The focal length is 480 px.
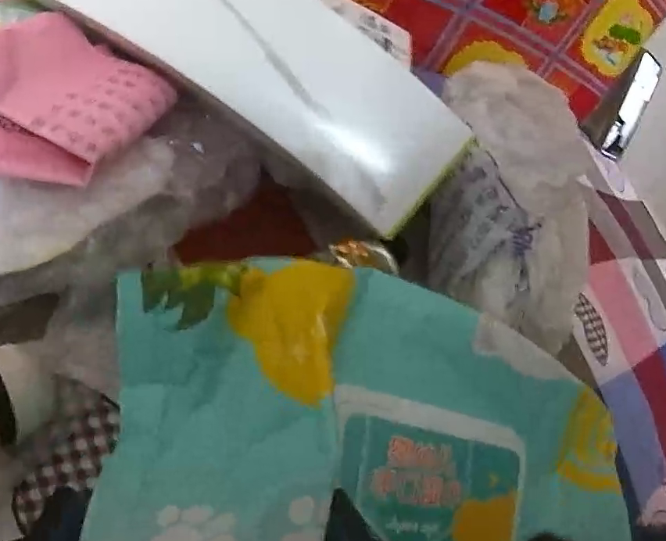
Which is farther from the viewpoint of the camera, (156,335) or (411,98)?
(411,98)

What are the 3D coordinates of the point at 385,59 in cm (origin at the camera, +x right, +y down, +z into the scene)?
(2.4, -8.0, 17.0)

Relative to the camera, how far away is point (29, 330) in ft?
0.453

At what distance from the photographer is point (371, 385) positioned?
0.504 ft

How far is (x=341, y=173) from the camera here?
17.3 cm

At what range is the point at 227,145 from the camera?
0.196 m

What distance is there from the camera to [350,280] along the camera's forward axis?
0.154 meters

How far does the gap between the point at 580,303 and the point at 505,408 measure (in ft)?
0.542

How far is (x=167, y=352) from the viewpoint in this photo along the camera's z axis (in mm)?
123

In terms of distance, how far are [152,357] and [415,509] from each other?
100 millimetres

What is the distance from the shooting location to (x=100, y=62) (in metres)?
0.154

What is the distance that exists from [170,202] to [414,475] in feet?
0.415

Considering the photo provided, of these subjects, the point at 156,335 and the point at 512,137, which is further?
the point at 512,137

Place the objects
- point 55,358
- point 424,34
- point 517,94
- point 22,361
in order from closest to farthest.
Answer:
point 22,361, point 55,358, point 517,94, point 424,34

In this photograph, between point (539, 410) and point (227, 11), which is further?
point (539, 410)

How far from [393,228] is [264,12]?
0.305 ft

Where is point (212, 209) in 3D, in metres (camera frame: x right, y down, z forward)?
(-0.047, -0.025, 0.188)

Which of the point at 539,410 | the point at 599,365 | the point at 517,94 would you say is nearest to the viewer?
the point at 539,410

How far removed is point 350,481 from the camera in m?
0.137

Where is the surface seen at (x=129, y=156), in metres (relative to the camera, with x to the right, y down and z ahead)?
(-0.068, -0.042, 0.154)

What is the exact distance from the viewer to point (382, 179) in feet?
0.574

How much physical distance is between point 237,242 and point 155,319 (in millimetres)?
79

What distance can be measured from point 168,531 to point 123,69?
16.0 centimetres
